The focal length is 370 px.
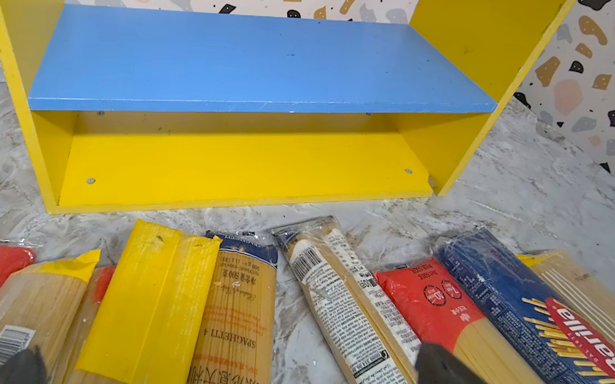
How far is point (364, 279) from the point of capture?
39.5cm

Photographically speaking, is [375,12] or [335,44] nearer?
[335,44]

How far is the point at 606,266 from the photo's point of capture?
0.550 meters

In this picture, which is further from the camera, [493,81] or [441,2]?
[441,2]

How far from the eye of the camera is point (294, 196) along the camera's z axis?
47.4 cm

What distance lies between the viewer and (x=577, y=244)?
565 mm

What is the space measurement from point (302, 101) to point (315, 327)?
8.20 inches

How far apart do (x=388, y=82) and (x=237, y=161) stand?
0.204 meters

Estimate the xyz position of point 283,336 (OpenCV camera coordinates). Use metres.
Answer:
(-0.027, 0.127, 0.363)

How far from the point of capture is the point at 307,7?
630 mm

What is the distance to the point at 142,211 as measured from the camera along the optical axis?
0.404 m

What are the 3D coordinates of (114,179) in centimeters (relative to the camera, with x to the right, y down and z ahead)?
(-23.2, -1.3, 40.7)

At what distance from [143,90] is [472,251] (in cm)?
37.9

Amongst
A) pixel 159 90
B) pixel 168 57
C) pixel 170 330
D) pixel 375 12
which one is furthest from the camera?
pixel 375 12

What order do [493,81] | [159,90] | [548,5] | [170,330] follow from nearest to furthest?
1. [170,330]
2. [159,90]
3. [548,5]
4. [493,81]

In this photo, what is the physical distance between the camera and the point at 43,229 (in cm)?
35.3

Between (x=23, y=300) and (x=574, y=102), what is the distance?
94.0 centimetres

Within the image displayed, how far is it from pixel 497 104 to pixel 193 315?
1.293 feet

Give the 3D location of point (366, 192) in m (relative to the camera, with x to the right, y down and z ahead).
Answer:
(0.071, -0.001, 0.511)

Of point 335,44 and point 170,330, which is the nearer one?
point 170,330

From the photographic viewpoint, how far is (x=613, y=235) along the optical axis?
23.48 inches

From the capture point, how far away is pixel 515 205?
59.0 cm

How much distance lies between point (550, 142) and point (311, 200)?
19.38 inches
